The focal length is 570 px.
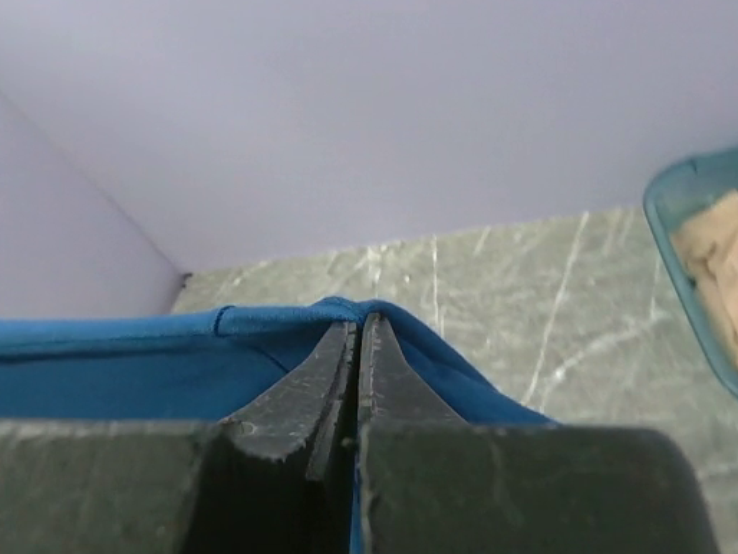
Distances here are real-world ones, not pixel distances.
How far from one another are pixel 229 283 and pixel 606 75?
0.741 m

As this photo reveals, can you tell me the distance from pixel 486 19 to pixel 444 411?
25.02 inches

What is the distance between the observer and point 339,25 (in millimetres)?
669

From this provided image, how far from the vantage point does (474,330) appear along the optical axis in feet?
2.532

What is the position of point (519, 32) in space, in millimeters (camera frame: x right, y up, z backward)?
(171, 279, -627)

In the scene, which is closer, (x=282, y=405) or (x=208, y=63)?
(x=282, y=405)

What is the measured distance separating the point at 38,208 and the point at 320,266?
0.479 meters

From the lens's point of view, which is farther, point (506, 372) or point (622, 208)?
point (622, 208)

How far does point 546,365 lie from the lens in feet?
2.280

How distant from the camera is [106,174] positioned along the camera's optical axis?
39.14 inches

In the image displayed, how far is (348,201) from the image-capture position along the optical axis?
0.916m

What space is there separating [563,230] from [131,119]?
680 mm

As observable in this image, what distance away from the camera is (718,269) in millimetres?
622

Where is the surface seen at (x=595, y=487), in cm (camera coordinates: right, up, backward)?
(1.3, -1.2, -3.2)

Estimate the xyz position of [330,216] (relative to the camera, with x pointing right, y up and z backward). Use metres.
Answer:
(-0.064, 0.103, -0.952)

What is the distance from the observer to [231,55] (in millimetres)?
737

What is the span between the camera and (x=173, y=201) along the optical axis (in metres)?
1.017

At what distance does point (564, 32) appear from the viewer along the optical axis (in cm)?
61.5

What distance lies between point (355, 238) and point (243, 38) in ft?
1.280

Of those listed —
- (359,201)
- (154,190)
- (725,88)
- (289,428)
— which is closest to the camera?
(289,428)

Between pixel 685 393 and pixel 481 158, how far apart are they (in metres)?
0.391

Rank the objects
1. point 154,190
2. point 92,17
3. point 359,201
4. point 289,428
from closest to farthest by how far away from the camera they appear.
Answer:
point 289,428, point 92,17, point 359,201, point 154,190

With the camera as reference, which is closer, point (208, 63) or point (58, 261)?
point (208, 63)
